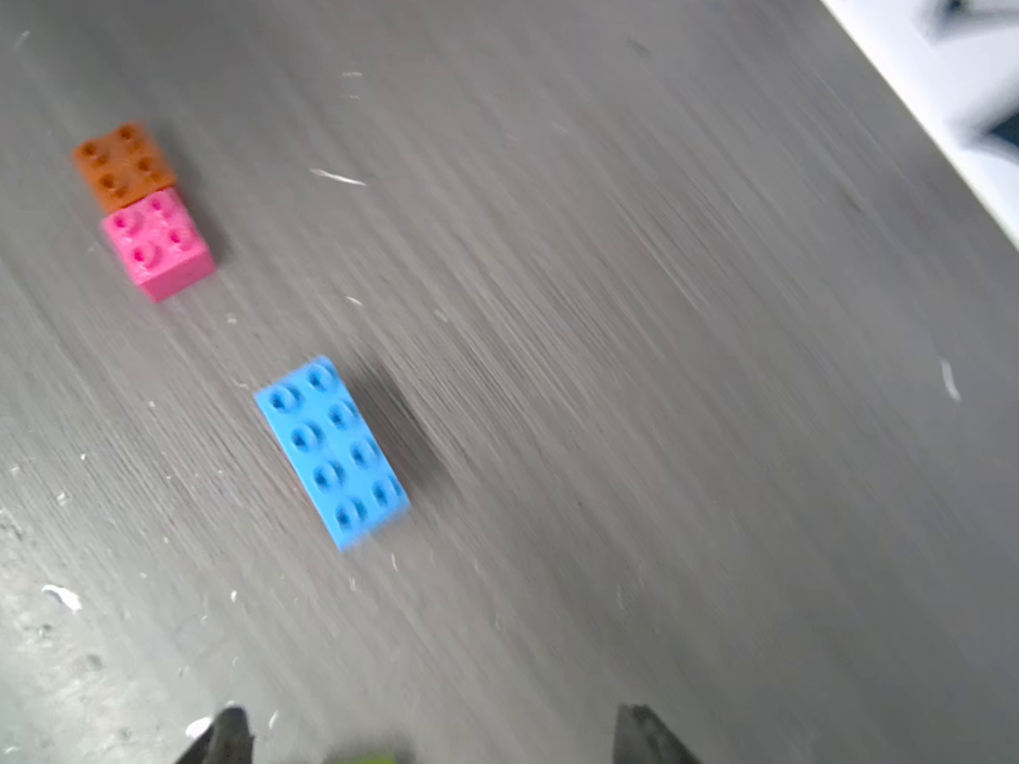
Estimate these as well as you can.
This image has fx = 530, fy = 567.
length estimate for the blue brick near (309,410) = 6 cm
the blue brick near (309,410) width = 3 cm
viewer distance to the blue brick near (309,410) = 20 cm
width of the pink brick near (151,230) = 3 cm
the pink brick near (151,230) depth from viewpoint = 23 cm
